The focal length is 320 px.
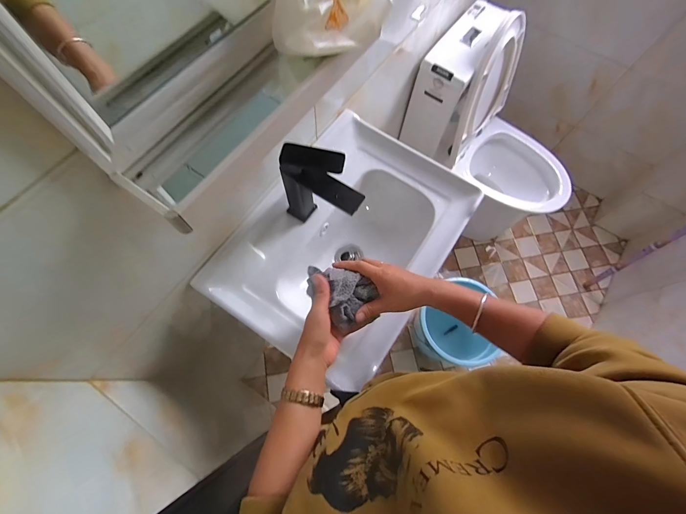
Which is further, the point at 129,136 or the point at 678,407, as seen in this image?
the point at 129,136

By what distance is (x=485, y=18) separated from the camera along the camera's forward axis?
3.384ft

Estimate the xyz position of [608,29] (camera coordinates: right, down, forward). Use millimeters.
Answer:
(949, -812, 1153)

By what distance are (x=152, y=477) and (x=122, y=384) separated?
0.217m

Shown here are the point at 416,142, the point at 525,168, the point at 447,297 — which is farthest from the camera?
the point at 525,168

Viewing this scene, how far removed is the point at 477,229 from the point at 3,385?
66.14 inches

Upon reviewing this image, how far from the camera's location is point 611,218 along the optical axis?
1583mm

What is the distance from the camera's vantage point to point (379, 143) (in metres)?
0.719

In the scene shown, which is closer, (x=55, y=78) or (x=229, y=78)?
(x=55, y=78)

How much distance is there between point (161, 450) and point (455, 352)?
896mm

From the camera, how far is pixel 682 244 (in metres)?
1.231

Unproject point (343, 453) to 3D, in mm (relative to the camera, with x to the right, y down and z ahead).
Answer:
(0, 184, 302)

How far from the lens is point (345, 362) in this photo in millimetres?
569

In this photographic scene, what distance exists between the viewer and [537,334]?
39.7 centimetres

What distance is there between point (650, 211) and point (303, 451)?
5.935 feet

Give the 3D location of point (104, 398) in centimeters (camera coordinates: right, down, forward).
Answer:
(-35.8, 21.3, 48.7)

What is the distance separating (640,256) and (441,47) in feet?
3.591

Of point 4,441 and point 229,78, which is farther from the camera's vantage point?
point 229,78

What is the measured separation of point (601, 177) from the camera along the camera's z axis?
1590 mm

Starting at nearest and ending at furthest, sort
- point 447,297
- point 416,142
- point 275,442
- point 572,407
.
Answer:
1. point 572,407
2. point 275,442
3. point 447,297
4. point 416,142

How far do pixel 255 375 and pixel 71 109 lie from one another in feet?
3.931

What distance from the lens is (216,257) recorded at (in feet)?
1.974

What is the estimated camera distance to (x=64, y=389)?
0.447m
